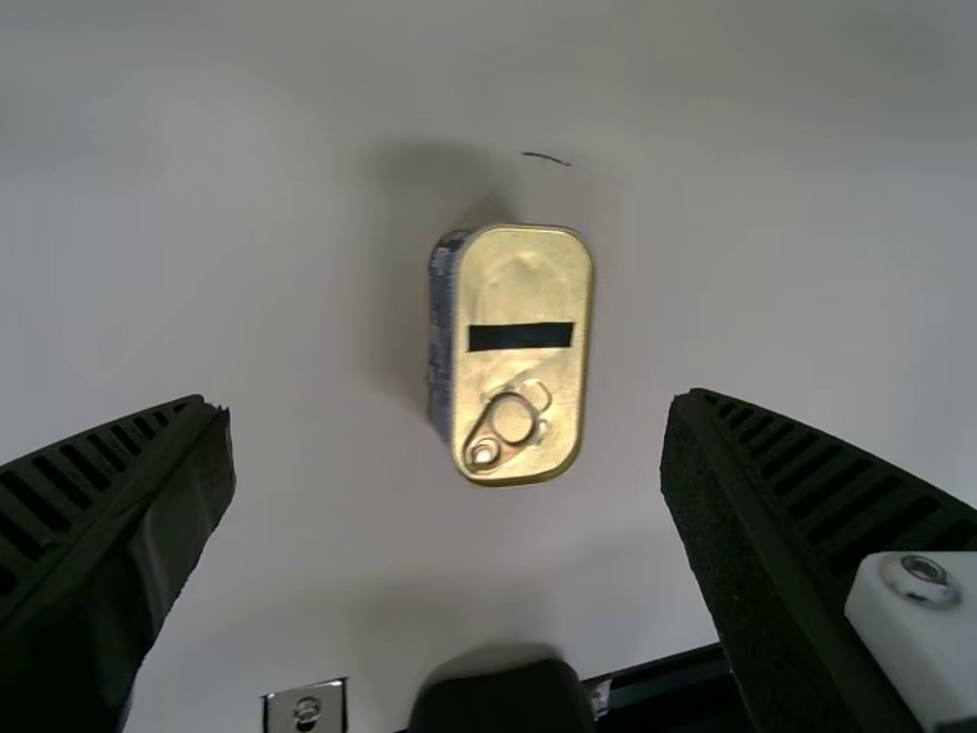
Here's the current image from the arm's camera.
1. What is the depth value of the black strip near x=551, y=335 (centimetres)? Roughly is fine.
22
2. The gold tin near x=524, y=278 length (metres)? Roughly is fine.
0.10
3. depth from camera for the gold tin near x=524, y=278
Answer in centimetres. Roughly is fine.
21
